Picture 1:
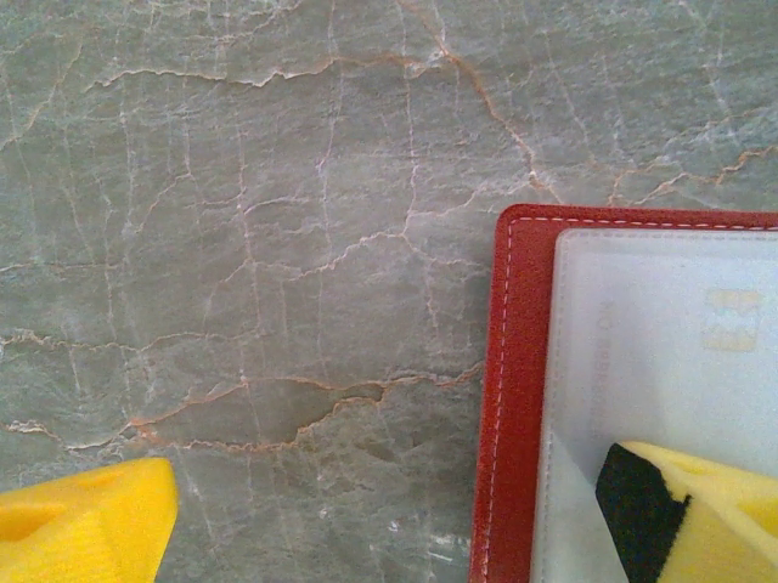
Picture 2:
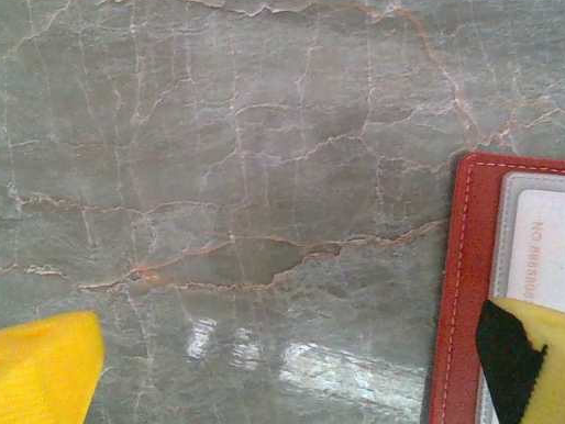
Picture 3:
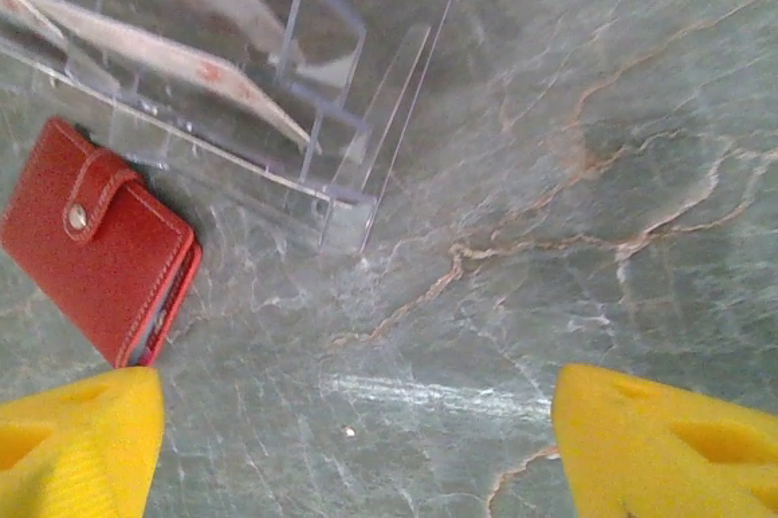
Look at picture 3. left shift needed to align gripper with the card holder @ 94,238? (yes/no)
Yes.
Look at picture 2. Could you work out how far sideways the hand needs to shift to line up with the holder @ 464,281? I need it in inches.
Right 2.2 inches.
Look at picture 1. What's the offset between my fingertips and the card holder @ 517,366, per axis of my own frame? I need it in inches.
Right 1.1 inches, then up 0.5 inches, then forward 0.6 inches.
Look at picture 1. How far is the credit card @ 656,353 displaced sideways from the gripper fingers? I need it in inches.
Right 2.0 inches.
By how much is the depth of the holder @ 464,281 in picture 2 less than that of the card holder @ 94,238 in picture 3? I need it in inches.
3.7 inches.
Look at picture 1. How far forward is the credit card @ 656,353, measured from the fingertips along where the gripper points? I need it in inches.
0.3 inches.
